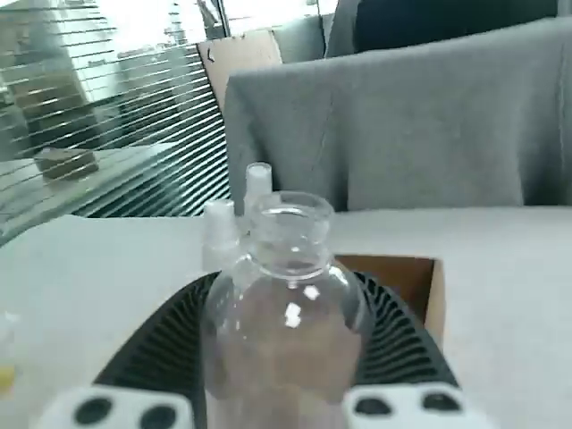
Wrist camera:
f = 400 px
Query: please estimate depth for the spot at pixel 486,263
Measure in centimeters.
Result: 37.3 centimetres
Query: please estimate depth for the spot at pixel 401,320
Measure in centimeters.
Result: 10.1 centimetres
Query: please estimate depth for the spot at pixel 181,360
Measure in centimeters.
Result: 9.0 centimetres
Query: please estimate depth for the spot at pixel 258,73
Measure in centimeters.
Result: 48.5 centimetres
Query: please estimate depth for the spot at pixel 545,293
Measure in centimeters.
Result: 32.4 centimetres
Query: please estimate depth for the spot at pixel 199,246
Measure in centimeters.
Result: 52.0 centimetres
